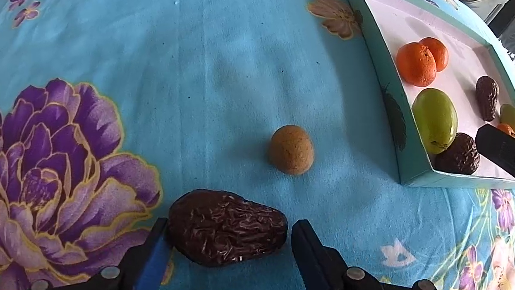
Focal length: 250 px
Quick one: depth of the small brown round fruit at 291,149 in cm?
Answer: 12.6
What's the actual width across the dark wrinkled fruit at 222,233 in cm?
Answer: 3.2
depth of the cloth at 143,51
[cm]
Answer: 16.8
